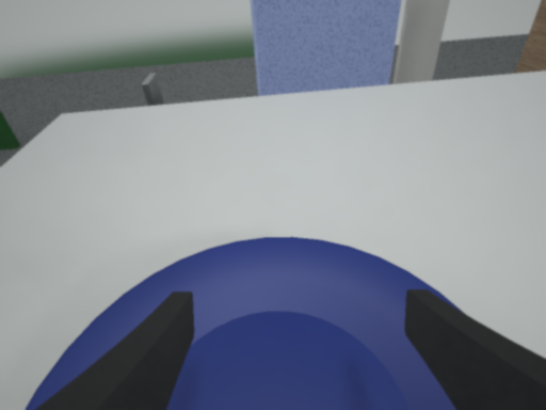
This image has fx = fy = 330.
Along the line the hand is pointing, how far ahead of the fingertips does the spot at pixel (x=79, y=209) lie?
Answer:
21.0 centimeters
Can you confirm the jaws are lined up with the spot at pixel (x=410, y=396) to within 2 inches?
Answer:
no
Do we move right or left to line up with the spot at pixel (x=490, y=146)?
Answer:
right
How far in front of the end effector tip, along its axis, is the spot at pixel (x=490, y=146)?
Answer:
26.5 centimeters
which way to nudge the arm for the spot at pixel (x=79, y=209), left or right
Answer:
left
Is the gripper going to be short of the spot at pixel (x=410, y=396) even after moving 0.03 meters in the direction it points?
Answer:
yes
